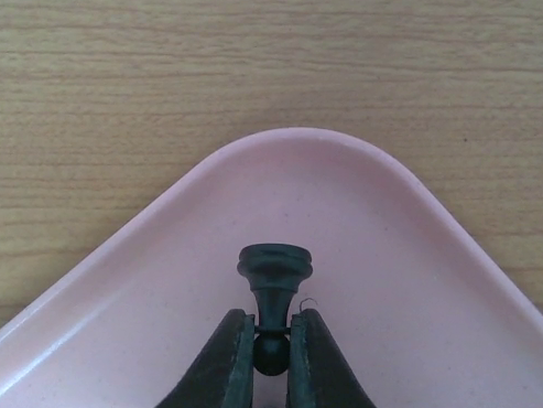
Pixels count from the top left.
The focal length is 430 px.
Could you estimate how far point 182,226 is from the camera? 10.6 cm
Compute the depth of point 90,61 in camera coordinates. 11.8 cm
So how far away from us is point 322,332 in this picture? 7.8 cm
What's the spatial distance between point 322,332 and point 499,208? 5.8 cm
